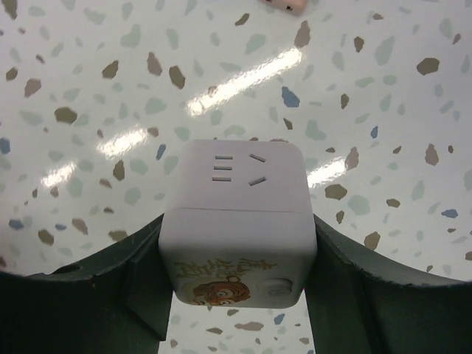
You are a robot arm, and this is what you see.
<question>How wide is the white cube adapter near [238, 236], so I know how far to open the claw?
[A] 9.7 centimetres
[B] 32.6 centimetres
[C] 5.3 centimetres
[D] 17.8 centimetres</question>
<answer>[C] 5.3 centimetres</answer>
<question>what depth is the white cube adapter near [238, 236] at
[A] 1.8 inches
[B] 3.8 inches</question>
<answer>[B] 3.8 inches</answer>
